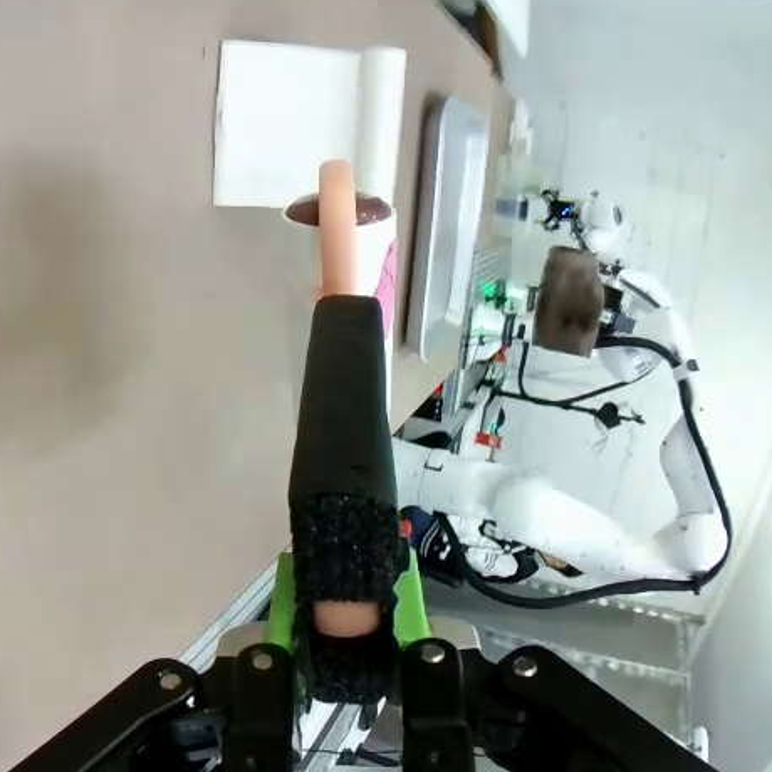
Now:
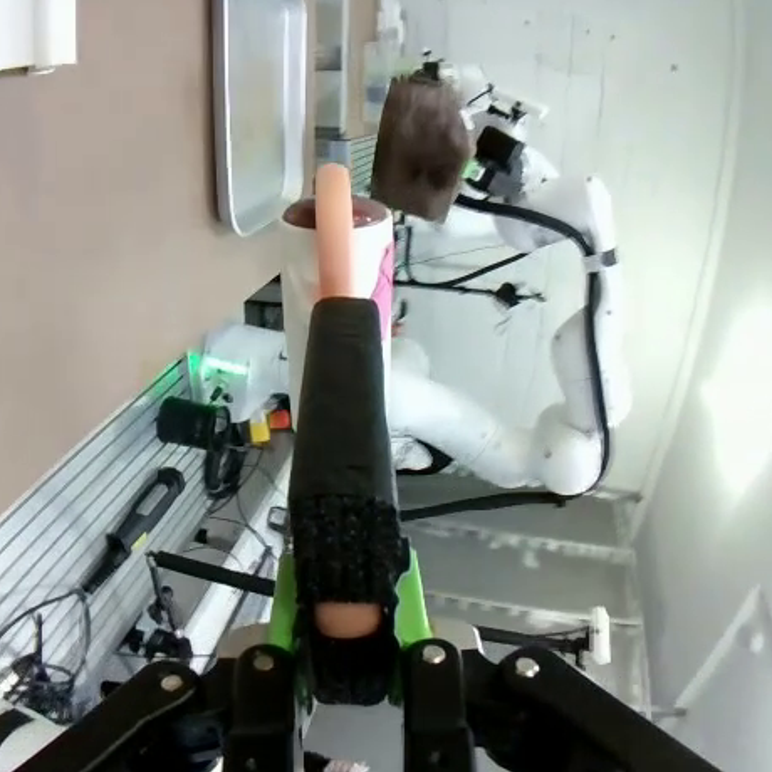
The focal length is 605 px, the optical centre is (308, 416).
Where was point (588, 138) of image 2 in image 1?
[691, 257]
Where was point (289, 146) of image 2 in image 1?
[457, 267]
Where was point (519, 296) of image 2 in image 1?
[621, 416]
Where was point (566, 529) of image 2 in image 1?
[629, 648]
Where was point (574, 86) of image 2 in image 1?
[682, 204]
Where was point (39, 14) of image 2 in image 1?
[363, 162]
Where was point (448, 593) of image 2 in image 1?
hidden
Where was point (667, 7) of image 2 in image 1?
out of view
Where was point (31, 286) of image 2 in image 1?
[276, 407]
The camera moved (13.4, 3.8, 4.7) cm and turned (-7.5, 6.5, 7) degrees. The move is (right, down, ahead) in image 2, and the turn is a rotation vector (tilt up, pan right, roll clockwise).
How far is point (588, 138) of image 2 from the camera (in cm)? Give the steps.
In image 1: (691, 257)
Lens distortion: too large to triangulate
Estimated depth: about 308.6 cm
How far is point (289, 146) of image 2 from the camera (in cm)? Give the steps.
In image 1: (457, 267)
Lens distortion: too large to triangulate
Estimated depth: about 92.0 cm
